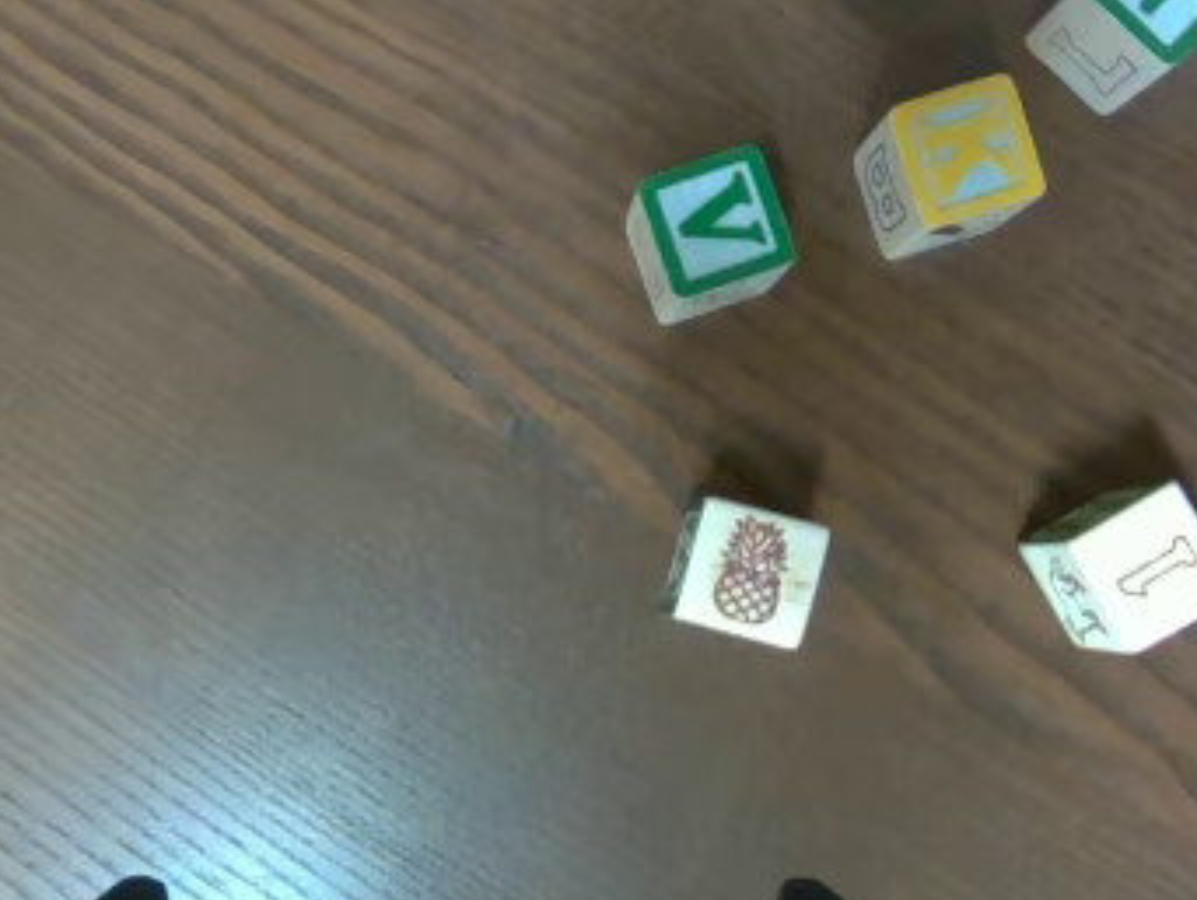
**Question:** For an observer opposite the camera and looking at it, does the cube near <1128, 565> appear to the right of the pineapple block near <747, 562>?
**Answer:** no

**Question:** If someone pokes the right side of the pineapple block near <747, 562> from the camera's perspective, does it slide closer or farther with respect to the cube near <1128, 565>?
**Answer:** farther

